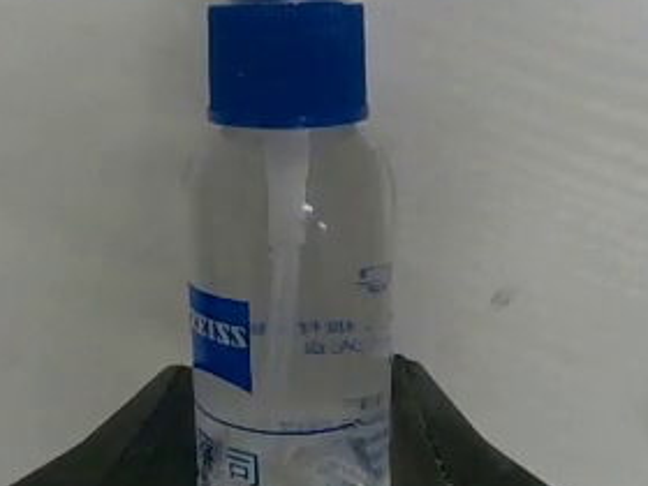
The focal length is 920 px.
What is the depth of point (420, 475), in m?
0.10
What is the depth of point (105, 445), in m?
0.11
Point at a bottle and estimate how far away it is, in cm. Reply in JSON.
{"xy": [290, 274], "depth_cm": 12.4}
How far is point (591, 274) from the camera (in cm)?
16.6
